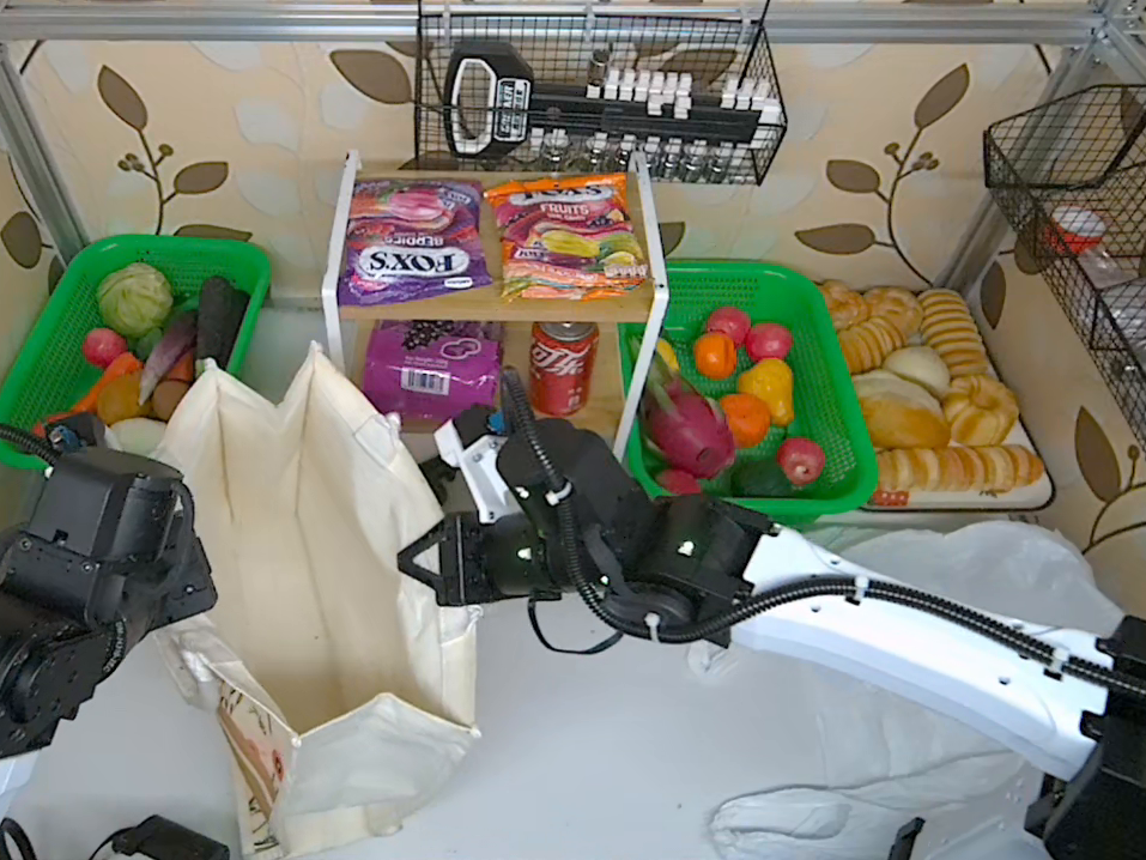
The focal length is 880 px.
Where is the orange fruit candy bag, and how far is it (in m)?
(553, 244), 0.770 m
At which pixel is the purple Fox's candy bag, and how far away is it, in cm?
(396, 247), 78.1 cm
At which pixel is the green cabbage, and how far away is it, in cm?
(135, 300), 112.2 cm
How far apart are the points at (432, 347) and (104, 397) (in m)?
0.46
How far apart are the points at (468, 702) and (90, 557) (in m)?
0.28
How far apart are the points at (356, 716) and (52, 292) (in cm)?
79.4
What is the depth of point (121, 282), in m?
1.13
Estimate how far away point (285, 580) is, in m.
0.90
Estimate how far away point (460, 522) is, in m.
0.62
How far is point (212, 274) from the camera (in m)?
1.14
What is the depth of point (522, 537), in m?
0.56
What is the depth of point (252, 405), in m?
0.70
